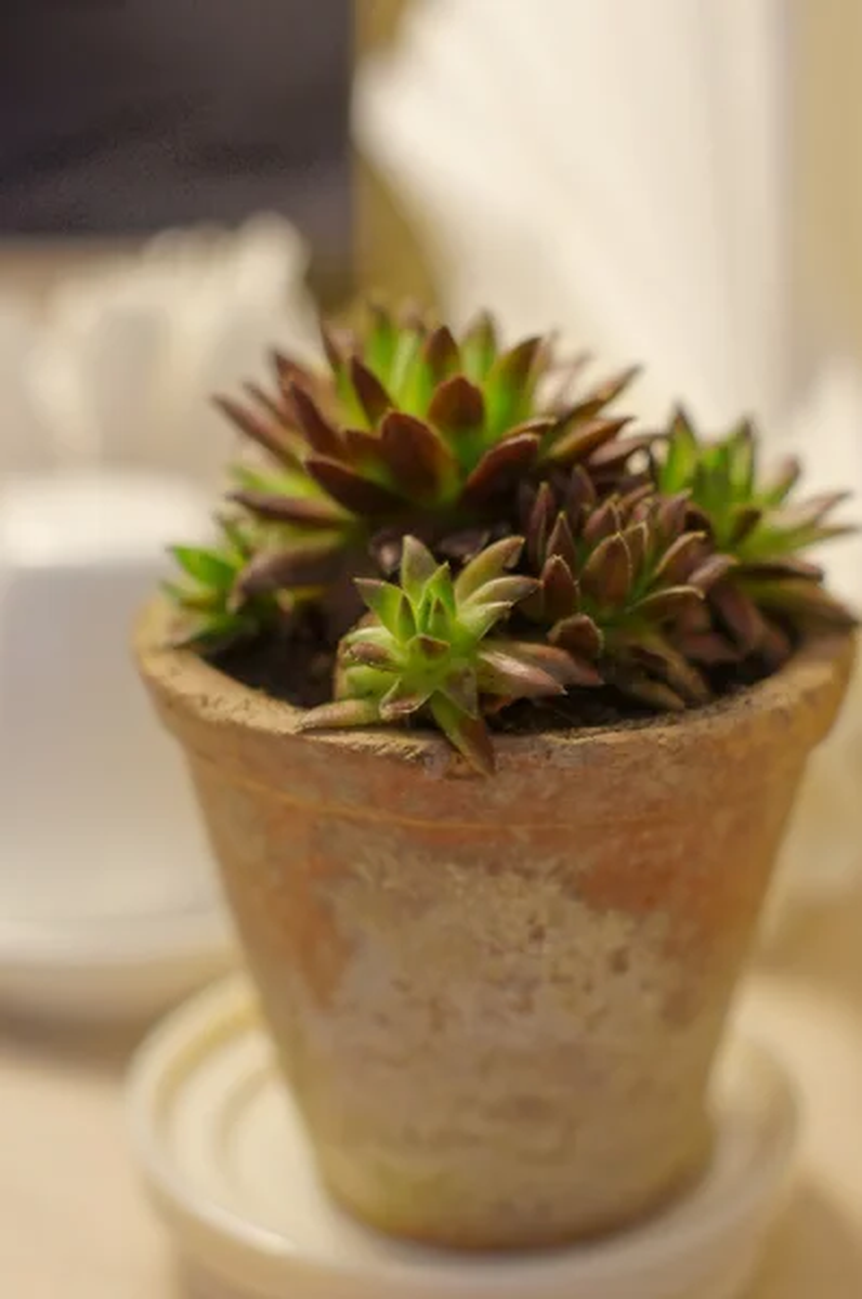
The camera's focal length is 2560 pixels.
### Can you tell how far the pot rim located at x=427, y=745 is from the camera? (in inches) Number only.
14.0

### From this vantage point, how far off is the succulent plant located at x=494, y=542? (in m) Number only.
0.375

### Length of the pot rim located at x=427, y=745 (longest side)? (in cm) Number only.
10.1

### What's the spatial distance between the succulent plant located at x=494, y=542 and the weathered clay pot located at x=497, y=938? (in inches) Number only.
2.3

